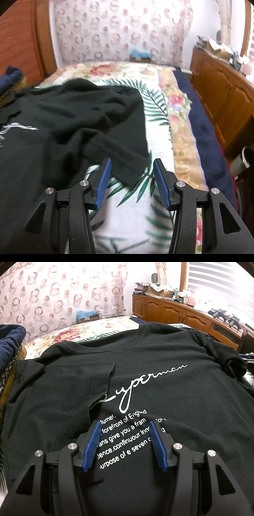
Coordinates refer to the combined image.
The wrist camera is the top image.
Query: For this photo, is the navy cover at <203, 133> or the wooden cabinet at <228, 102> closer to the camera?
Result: the navy cover
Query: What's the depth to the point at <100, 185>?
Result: 7.6 cm
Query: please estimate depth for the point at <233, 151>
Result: 83.6 cm
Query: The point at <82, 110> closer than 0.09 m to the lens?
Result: no
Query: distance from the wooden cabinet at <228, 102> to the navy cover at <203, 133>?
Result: 72.5 cm
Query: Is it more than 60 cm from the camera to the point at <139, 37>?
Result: yes
